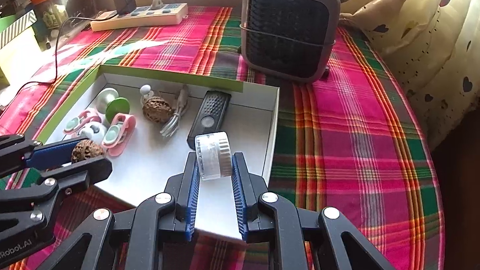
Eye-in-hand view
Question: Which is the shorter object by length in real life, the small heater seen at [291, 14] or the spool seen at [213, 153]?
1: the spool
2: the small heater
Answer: 1

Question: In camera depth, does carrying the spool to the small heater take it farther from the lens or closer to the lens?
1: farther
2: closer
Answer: 1

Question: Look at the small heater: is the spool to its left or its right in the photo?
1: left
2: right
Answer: 1

